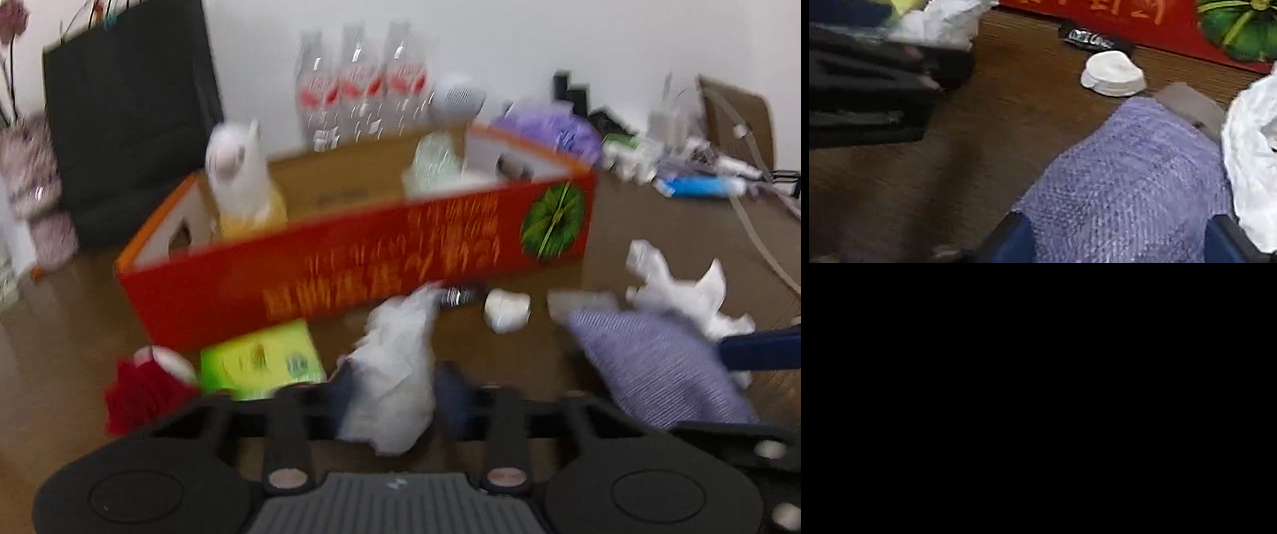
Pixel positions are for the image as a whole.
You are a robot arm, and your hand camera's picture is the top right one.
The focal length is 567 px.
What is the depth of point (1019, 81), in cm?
26.8
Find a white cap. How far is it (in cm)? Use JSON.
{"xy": [1111, 74], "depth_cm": 26.1}
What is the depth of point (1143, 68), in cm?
28.3
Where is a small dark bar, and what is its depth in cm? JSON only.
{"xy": [1095, 40], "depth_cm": 29.1}
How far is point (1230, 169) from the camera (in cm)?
14.7
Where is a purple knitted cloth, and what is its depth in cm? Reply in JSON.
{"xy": [1126, 230], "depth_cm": 12.7}
